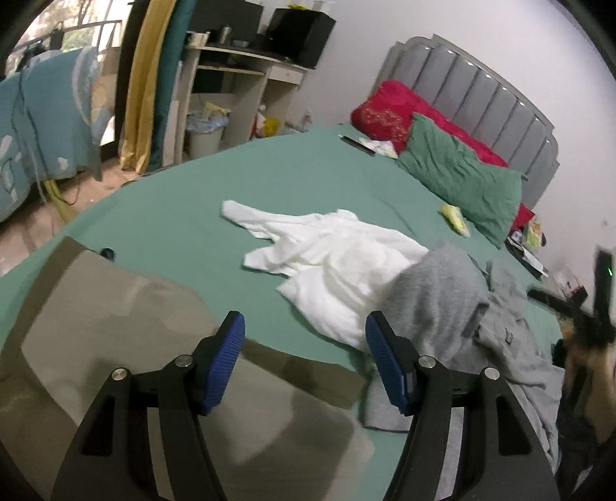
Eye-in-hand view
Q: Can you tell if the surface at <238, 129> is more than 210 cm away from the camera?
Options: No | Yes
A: No
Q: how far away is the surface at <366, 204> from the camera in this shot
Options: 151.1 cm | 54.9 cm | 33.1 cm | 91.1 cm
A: 54.9 cm
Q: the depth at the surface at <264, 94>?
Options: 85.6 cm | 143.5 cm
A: 143.5 cm
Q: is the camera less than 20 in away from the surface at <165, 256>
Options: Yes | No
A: Yes
